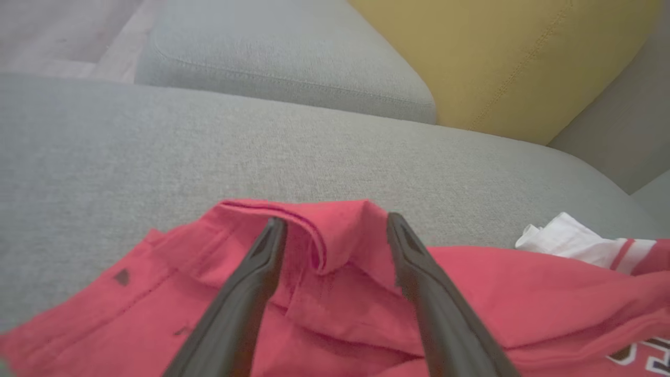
pixel (218,234)-to-pixel (212,175) depth gap ... 1.9 in
pixel (425,307)-to-pixel (205,262) depth gap ... 1.7 in
pixel (165,71) observed depth ... 13.7 in
camera range to pixel (417,56) ... 25.8 in
true distance pixel (425,307) to pixel (205,262) ... 3.7 in
